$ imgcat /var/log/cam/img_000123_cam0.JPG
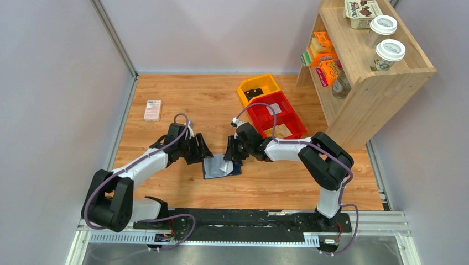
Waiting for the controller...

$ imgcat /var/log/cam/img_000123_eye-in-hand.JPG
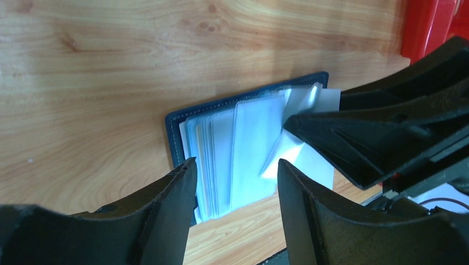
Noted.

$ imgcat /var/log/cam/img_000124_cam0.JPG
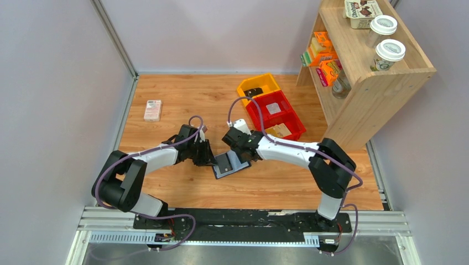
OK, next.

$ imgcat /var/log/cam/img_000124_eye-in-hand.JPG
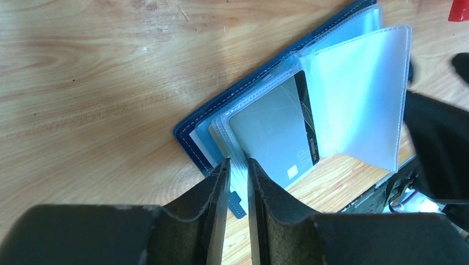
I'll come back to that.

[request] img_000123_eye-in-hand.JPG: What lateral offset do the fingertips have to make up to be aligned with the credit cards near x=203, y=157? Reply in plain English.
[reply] Centering the tool tip on the credit cards near x=203, y=157 calls for a sideways translation of 2.4 centimeters to the left.
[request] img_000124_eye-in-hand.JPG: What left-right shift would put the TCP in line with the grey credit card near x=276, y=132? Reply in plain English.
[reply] The lateral move that lines the hand up with the grey credit card near x=276, y=132 is 2.5 centimeters to the right.
